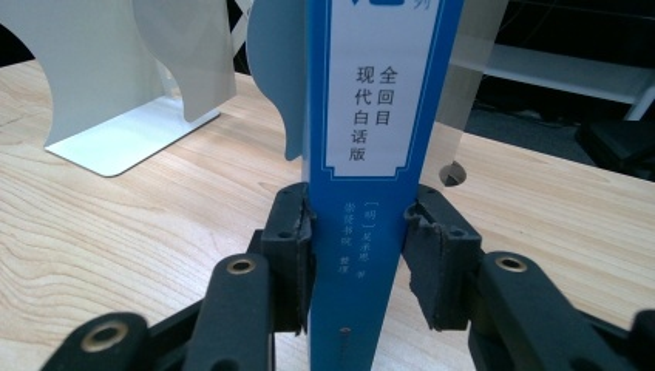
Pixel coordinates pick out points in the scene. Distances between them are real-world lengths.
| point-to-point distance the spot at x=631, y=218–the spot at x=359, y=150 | 297 mm |
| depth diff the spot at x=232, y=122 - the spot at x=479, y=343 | 279 mm |
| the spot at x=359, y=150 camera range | 79 mm |
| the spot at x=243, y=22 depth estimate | 304 mm |
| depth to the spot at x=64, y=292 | 189 mm |
